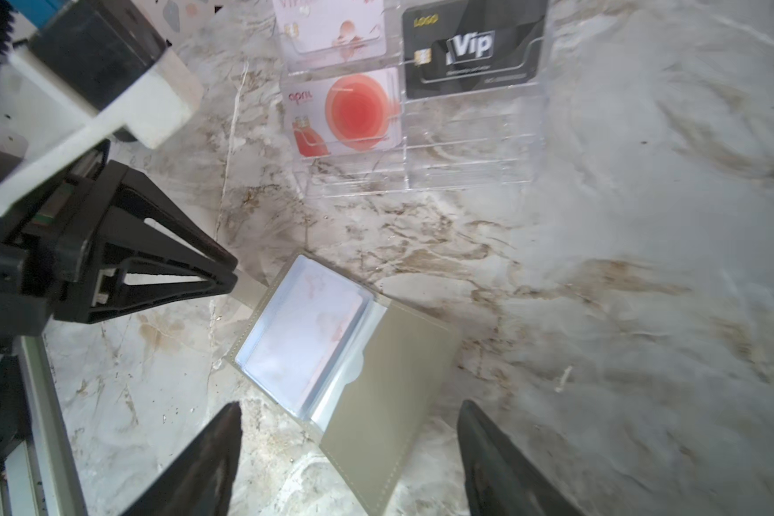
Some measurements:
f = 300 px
Q: The black card, relative to the gripper: left side or right side?
A: Right.
Q: The black card — how far ahead of the fingertips along the approach axis? Give it in centimeters.
A: Roughly 18.3 cm.
Q: In the tool frame, where vertically is the black card compared with the gripper's line of pointing? Give it in centimeters.
A: Up 11.8 cm.
